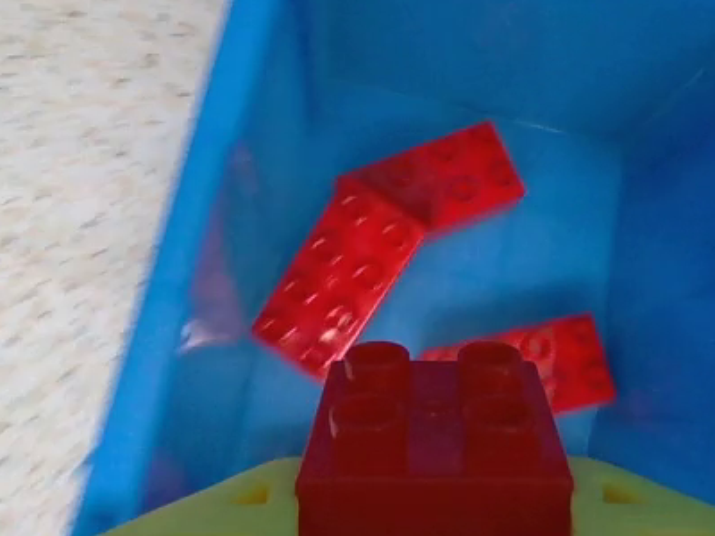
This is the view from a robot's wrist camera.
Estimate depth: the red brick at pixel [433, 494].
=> About 2.9 inches.
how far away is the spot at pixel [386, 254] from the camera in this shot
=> Approximately 9.1 inches.
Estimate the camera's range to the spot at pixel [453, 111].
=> It's roughly 10.8 inches from the lens.
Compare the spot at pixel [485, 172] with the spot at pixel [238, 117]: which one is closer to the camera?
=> The spot at pixel [238, 117].
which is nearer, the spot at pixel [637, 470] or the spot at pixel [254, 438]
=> the spot at pixel [637, 470]
